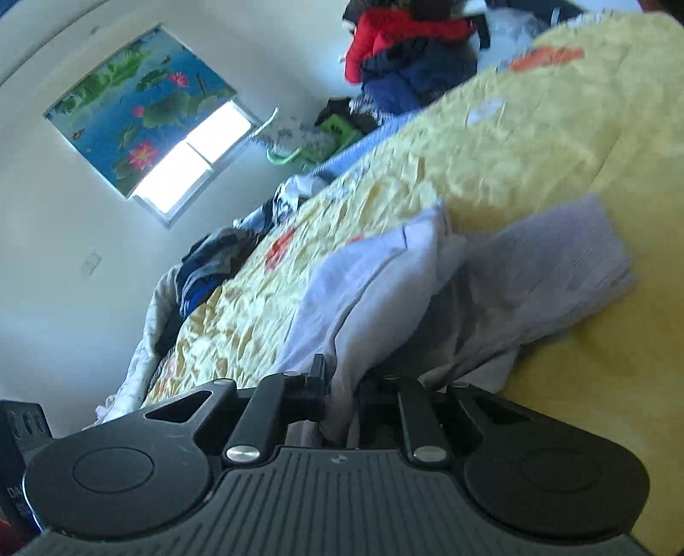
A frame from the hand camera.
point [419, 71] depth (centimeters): 107.3
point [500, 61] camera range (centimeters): 40.6
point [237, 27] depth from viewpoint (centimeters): 206.8
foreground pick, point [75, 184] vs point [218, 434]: point [218, 434]
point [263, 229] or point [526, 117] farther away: point [263, 229]
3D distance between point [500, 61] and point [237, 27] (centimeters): 281.8
